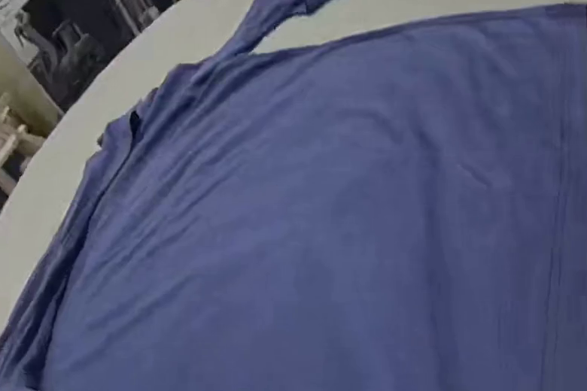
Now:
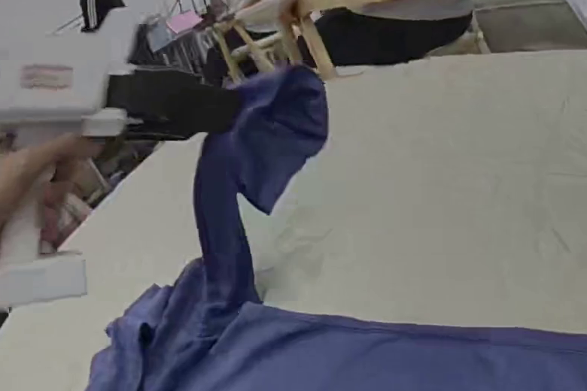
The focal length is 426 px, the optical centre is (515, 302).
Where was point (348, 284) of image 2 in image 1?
[306, 35]
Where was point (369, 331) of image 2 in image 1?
[321, 47]
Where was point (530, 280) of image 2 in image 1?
out of view
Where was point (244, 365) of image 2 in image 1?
[220, 99]
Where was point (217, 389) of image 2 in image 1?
[196, 122]
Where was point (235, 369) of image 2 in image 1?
[212, 104]
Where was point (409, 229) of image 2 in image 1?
out of view
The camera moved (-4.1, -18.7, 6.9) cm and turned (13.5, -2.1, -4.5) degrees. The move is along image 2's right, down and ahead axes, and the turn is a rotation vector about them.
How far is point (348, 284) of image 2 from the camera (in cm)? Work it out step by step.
In image 1: (306, 35)
Lens distortion: too large to triangulate
Depth by eye ≈ 35.0 cm
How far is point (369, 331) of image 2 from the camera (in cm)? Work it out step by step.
In image 1: (321, 47)
Lens distortion: too large to triangulate
Depth by eye ≈ 30.7 cm
